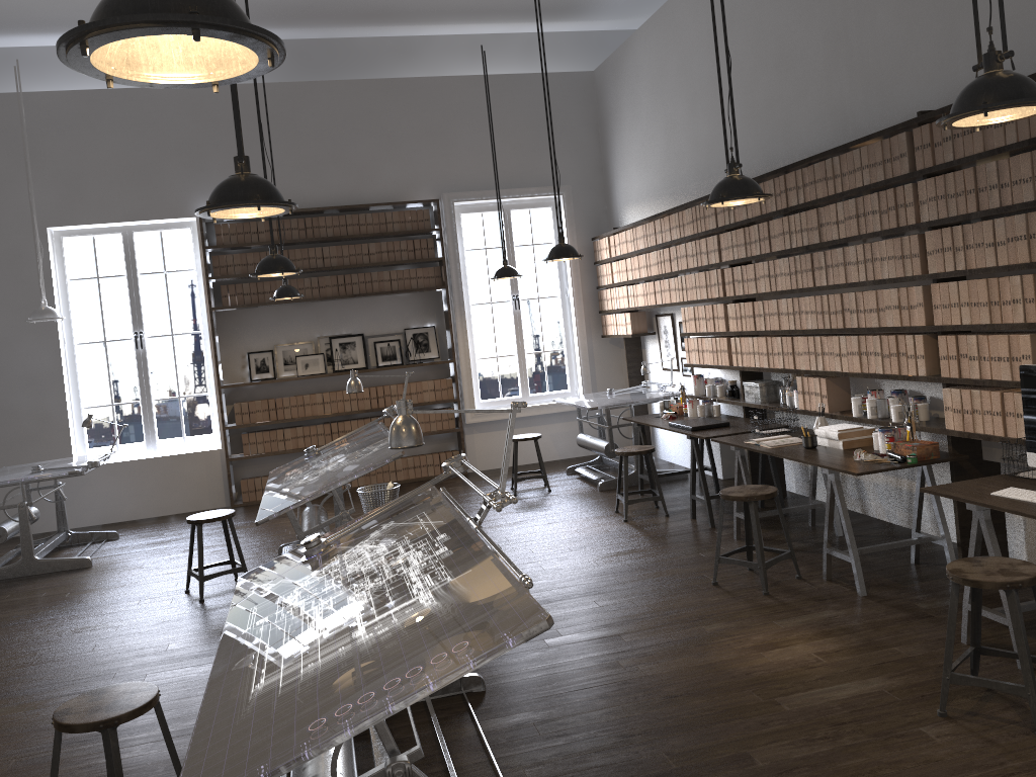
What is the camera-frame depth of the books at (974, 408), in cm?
457.1
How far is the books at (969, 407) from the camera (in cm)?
464.1
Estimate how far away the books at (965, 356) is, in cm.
463.5
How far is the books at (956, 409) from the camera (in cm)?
471.3
